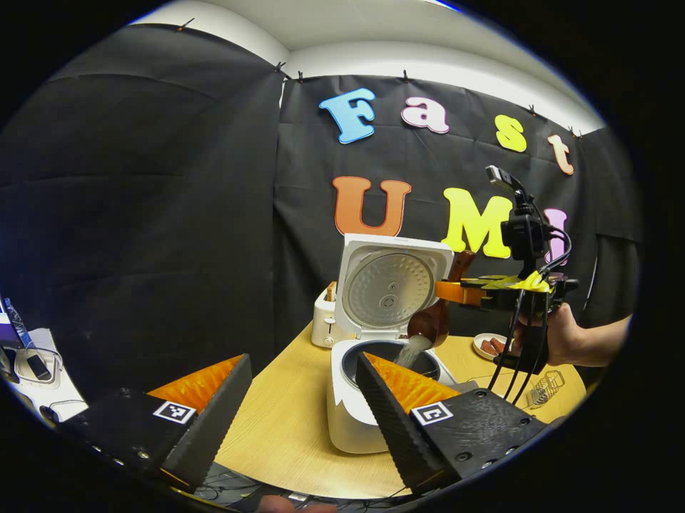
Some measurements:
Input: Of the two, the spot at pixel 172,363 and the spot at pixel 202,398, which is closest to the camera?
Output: spot at pixel 202,398
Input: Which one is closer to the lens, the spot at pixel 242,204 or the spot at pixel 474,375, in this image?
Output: spot at pixel 474,375
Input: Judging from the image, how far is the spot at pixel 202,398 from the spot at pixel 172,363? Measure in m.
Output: 0.787
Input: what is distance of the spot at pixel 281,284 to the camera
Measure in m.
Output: 0.940
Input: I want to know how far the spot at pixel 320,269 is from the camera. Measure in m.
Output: 0.910
